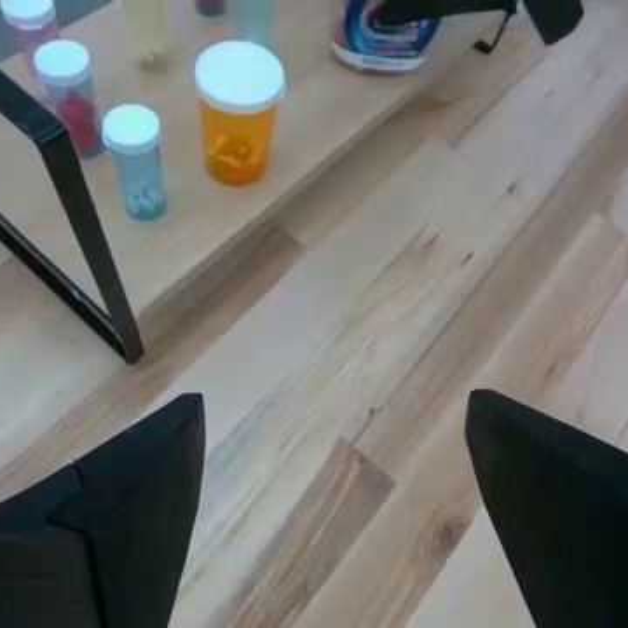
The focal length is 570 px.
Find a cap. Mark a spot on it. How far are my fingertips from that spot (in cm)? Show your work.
Where the fingertips would meet: pixel (336, 418), depth ≈ 11.0 cm
Cap: pixel (238, 68), depth ≈ 28.6 cm
Forward = object depth − fingertip depth = 28.6 − 11.0 = 17.6 cm
Right of the fingertips ≈ -3.4 cm
Down from the fingertips ≈ -14.6 cm
Total distance = √(forward² + right² + down²) = √(17.6² + (-3.4)² + (-14.6)²) = 23.1 cm
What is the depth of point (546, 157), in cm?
43.8
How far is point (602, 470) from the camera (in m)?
0.071
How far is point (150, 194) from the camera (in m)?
0.304
